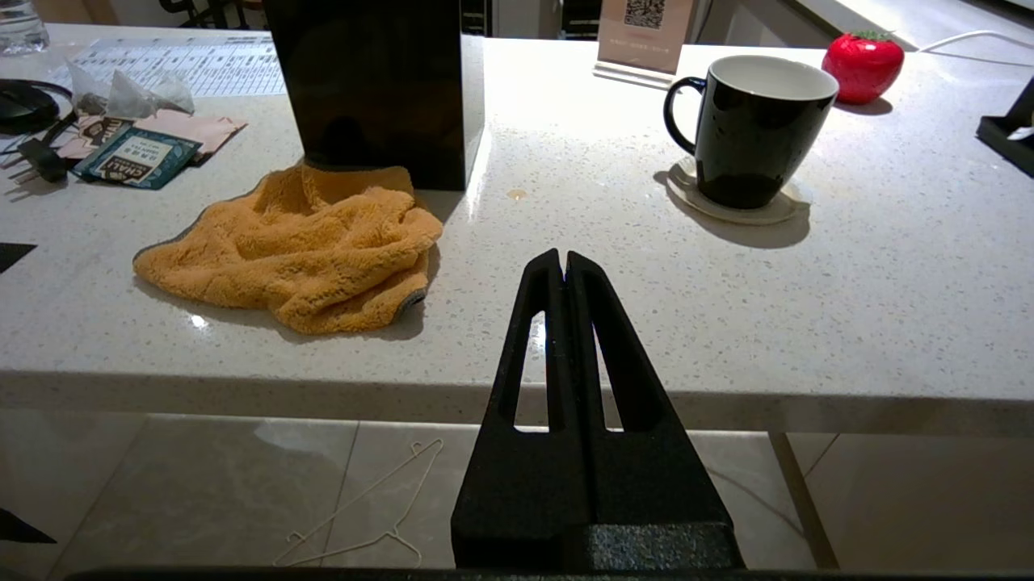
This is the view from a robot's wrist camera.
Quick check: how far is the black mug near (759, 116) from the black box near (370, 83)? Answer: around 278 mm
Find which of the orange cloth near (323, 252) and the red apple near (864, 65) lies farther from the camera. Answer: the red apple
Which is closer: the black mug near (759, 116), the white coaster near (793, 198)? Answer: the black mug
